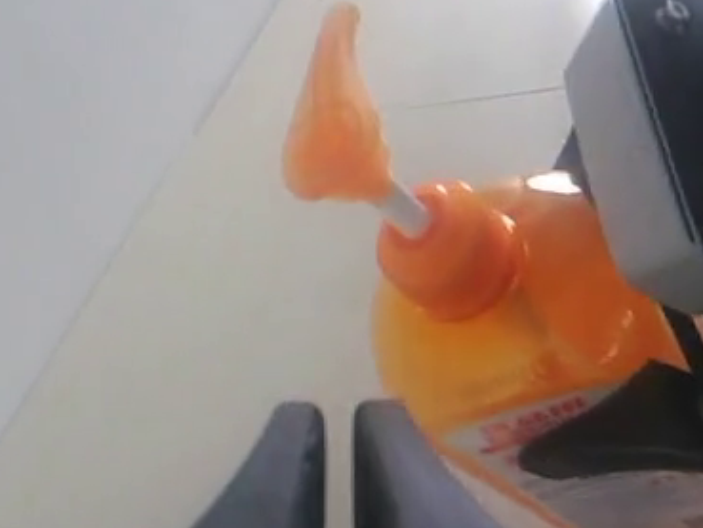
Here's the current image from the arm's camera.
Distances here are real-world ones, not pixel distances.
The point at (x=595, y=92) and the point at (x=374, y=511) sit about 14cm from each other.
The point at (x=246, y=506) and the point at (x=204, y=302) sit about 60cm from each other.
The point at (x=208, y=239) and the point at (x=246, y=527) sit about 66cm from each other.
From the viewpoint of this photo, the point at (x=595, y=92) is 20cm away.
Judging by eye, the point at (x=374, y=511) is 9cm from the camera.
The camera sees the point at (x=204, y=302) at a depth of 68cm.
